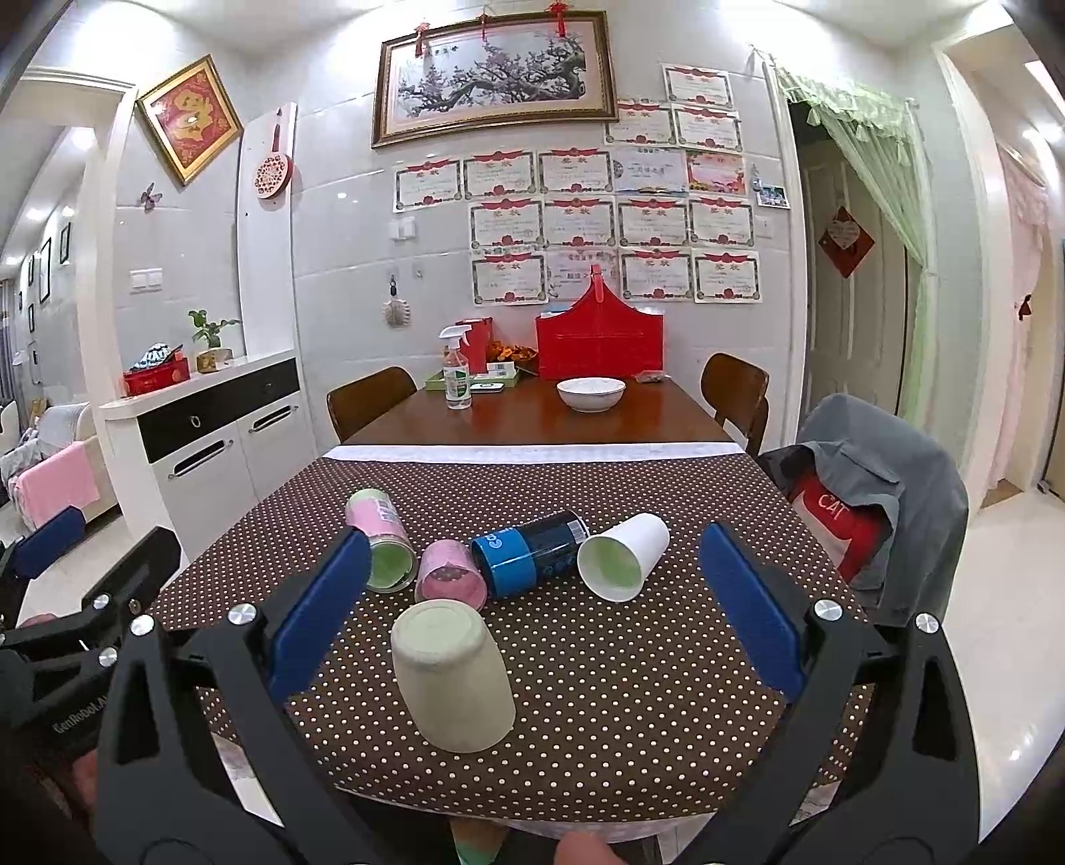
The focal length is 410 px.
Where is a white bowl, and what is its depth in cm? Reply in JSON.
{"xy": [586, 394], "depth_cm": 94.9}
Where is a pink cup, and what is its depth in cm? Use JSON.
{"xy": [449, 575], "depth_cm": 34.8}
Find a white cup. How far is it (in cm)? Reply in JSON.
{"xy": [616, 559], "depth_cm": 39.2}
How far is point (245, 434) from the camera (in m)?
1.28
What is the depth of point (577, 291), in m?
1.46
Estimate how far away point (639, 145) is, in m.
1.26
